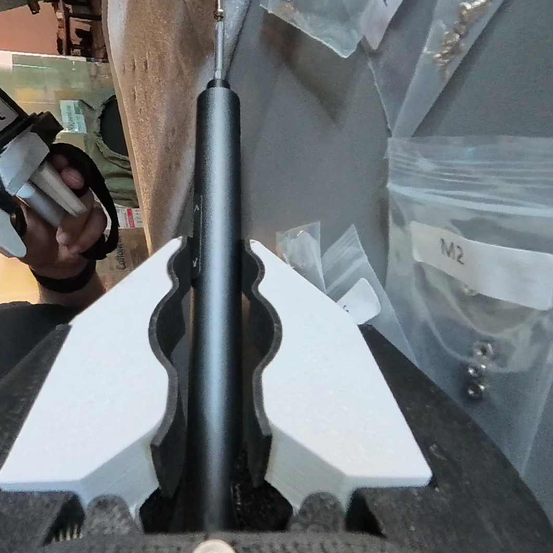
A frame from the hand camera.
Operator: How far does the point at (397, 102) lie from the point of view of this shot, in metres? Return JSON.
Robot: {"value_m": 0.098}
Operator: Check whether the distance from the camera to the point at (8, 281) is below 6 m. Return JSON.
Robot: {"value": true}
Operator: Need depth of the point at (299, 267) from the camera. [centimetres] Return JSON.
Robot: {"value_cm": 13.7}
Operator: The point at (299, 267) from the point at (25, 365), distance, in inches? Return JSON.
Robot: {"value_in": 3.3}
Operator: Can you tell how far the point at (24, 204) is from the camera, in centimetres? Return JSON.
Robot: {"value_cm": 28.8}
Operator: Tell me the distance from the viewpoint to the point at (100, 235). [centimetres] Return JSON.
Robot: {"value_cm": 32.8}
